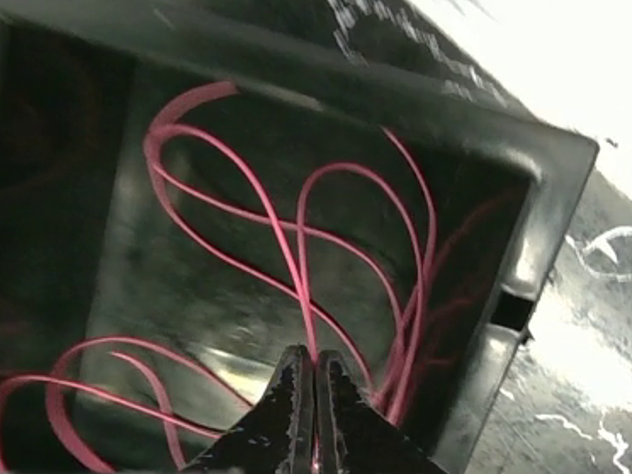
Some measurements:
The depth of the point at (x=483, y=58) is 20.1 cm.
Relative to the camera, the point at (x=124, y=282) sits at a depth of 21.5 cm.
Between the point at (x=568, y=468) and the point at (x=124, y=282), the distance is 16.0 cm.
The point at (x=581, y=126) and the point at (x=94, y=191) sit about 15.0 cm from each other.
Along the camera's viewing axis, the point at (x=94, y=191) is 19.9 cm out.
In the real scene, the point at (x=79, y=318) and the point at (x=342, y=157) are separated by 9.9 cm, point to point.
The scene depth at the point at (x=79, y=318) is 21.4 cm.
